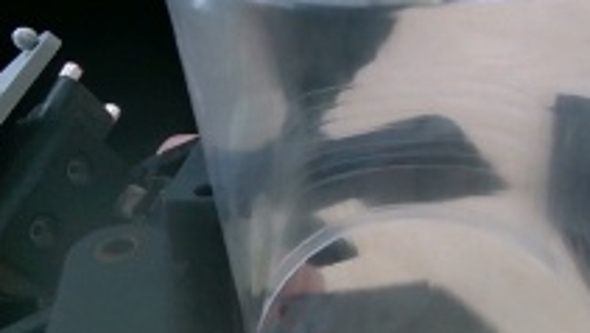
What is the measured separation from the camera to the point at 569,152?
6.7cm

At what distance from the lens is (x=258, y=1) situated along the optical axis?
0.199 ft

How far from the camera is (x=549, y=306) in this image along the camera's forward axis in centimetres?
7.6

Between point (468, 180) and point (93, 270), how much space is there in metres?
0.043

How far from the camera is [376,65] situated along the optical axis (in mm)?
62

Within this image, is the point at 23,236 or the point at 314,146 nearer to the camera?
the point at 314,146

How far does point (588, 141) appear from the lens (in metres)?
0.066

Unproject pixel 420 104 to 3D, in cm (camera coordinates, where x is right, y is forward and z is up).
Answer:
(1.4, 6.4, 0.7)

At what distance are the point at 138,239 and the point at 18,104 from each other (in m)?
0.130

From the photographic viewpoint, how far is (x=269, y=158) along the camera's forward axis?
7.1cm

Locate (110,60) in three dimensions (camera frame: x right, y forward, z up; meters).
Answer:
(-0.330, 1.131, 0.196)

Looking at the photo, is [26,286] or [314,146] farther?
[26,286]

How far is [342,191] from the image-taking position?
2.79 inches

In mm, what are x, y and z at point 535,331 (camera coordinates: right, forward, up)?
(31, 77, -21)

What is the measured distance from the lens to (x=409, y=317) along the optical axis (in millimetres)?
77

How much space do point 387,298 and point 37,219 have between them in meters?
0.126

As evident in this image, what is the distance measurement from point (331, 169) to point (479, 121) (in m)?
0.017

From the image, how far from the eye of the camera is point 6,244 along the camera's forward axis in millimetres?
167

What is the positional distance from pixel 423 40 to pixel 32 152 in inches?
5.76
